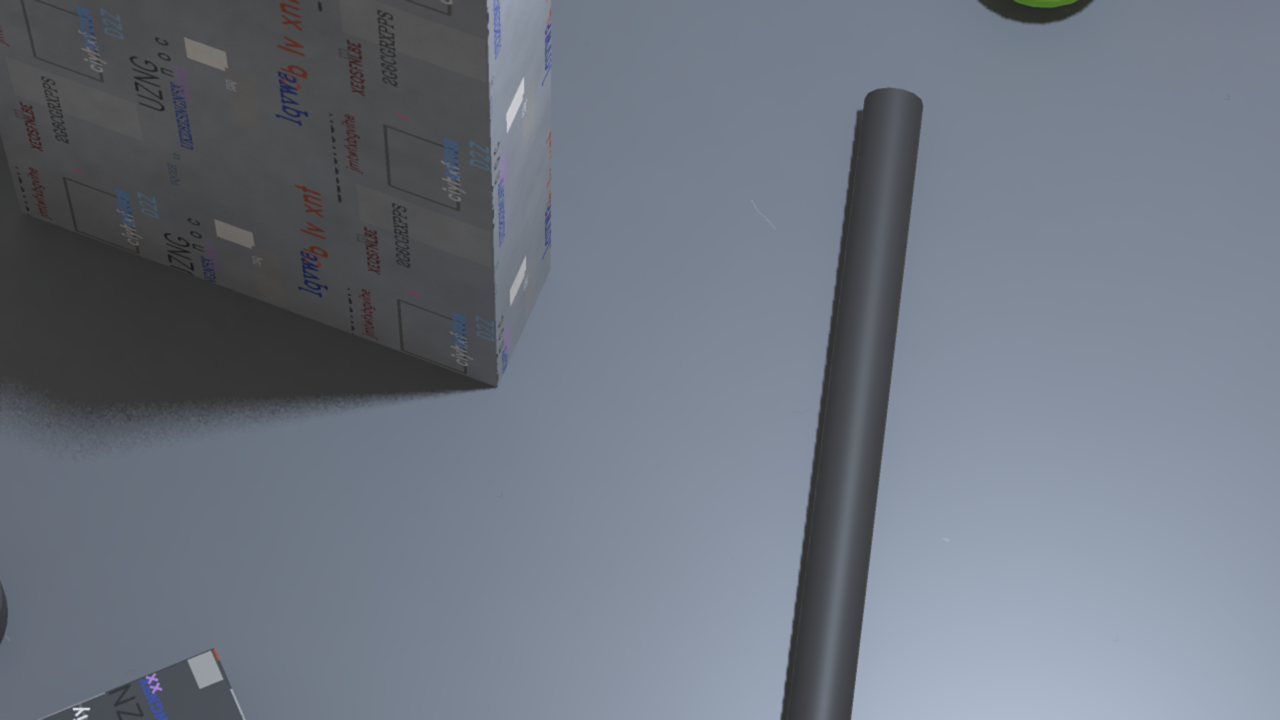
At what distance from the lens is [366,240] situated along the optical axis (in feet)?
5.086

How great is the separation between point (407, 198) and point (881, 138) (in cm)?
24.2

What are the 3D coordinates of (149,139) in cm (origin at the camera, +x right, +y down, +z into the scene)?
(-19.0, -8.6, 154.5)

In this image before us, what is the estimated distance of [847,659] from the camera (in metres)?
1.557

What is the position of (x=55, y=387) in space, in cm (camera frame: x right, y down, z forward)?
(-23.9, 1.1, 162.4)

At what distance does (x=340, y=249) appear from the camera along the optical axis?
156.7 cm

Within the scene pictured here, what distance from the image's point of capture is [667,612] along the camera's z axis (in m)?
1.588

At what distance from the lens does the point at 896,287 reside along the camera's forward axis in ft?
5.345

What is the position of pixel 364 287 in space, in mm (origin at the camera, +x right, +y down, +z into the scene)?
(-110, -29, 1591)

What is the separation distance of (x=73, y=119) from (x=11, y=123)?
38 millimetres

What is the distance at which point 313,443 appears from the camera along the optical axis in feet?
5.303

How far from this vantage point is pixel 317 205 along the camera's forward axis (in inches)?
60.59

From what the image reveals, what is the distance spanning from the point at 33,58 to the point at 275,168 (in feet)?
0.332

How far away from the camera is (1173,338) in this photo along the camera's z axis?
164.4 centimetres

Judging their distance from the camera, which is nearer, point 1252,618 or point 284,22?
point 284,22

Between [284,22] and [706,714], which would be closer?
[284,22]

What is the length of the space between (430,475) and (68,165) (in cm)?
19.1

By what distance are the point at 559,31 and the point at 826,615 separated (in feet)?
0.975

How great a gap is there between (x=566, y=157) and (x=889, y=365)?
0.169 m

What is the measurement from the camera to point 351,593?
1589 mm
